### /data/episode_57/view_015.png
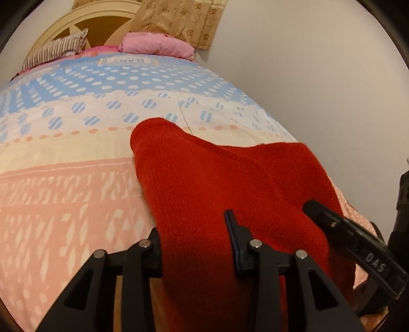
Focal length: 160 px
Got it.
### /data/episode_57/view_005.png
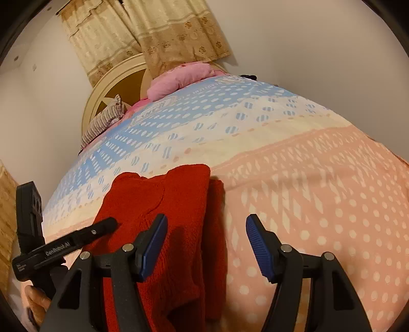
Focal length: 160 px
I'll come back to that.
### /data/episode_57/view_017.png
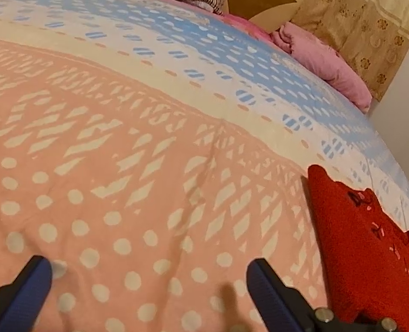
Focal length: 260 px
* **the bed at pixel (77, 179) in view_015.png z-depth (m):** 0.13
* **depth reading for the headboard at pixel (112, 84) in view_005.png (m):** 1.25
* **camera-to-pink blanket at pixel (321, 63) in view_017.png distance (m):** 1.08
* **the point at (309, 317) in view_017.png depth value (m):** 0.07
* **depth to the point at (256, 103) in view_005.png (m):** 0.37
